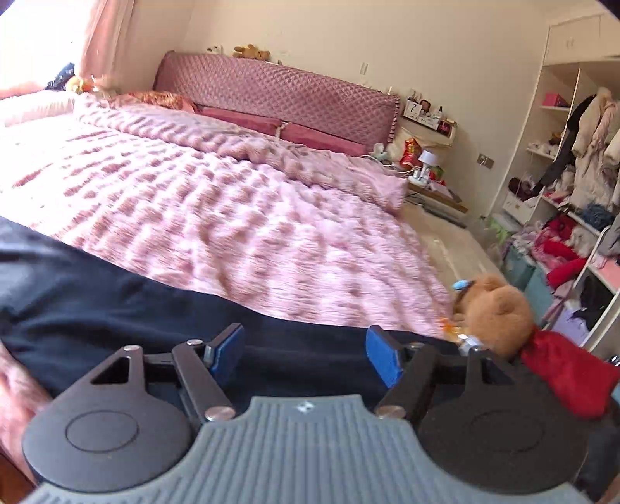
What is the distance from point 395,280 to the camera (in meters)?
0.482

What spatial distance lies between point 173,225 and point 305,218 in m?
0.282

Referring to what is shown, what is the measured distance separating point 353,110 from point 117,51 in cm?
180.6

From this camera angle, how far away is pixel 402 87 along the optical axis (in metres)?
1.992

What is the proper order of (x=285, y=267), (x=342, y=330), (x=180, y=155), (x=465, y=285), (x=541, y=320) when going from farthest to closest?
1. (x=541, y=320)
2. (x=180, y=155)
3. (x=465, y=285)
4. (x=285, y=267)
5. (x=342, y=330)

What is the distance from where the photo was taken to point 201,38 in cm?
197.2

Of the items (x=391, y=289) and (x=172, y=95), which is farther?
(x=172, y=95)

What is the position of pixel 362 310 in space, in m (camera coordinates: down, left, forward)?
(0.071, -0.079, 0.399)

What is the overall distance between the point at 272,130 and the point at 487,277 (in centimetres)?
157.8

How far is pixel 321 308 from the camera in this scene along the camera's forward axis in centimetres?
38.5

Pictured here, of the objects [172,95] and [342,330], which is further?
[172,95]

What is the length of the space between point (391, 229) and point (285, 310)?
50.0cm

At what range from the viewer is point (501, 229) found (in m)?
2.093

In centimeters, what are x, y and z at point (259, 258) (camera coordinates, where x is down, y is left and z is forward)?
(-0.1, 7.5, 46.5)

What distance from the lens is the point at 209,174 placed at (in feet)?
2.394

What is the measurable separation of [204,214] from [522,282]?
2.139 meters

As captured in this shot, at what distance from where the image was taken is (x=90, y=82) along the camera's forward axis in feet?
4.143

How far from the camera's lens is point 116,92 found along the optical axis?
4.983 feet

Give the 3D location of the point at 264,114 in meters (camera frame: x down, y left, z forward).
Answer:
(-1.099, 0.314, 1.996)

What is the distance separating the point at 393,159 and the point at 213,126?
132.3 centimetres

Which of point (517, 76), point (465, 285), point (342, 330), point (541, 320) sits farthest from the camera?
point (517, 76)

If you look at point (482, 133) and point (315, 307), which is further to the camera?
point (482, 133)

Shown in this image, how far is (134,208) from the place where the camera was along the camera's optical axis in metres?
0.496
